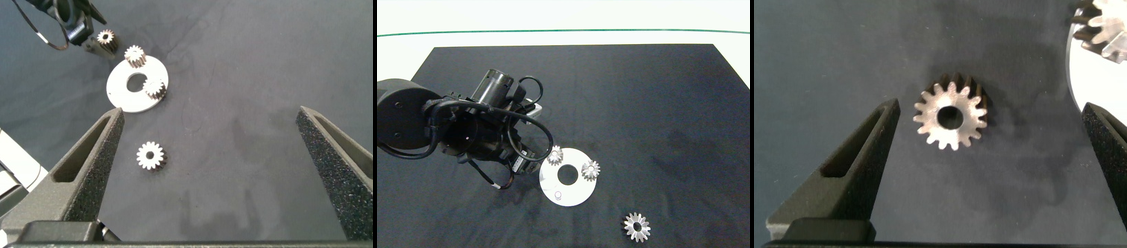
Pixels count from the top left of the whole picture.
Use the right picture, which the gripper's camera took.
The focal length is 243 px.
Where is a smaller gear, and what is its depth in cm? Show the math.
Location: (951, 115)
Edges: (917, 109), (986, 113)
Size in pixels = sqrt((986 - 917)**2 + (113 - 109)**2) = 69 px
Real size ~ 3.9 cm
Depth = focal length * real size / size in pixels = 243 * 3.9 / 69 = 13.7 cm
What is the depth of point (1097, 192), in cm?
18.8
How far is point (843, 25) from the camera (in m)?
0.148
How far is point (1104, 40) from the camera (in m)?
0.112
